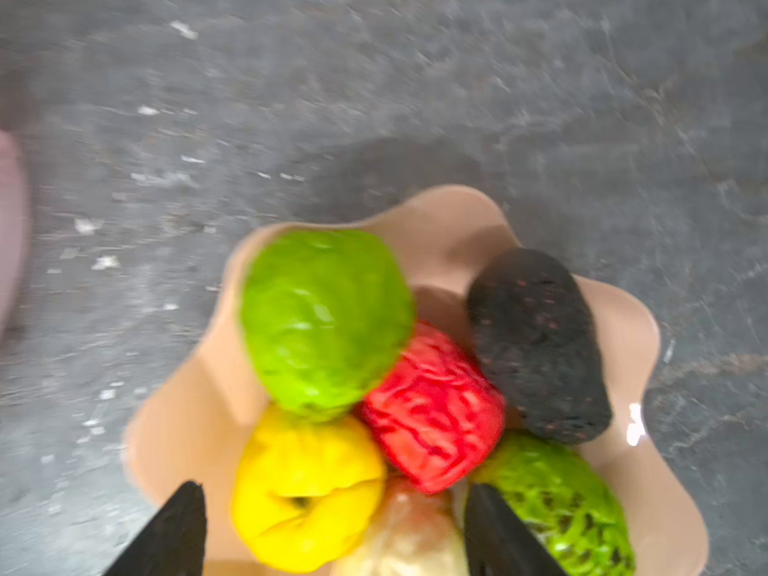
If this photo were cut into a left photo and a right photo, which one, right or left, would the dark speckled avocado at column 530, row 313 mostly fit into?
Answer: right
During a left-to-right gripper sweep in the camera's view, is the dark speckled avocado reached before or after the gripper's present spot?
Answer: after
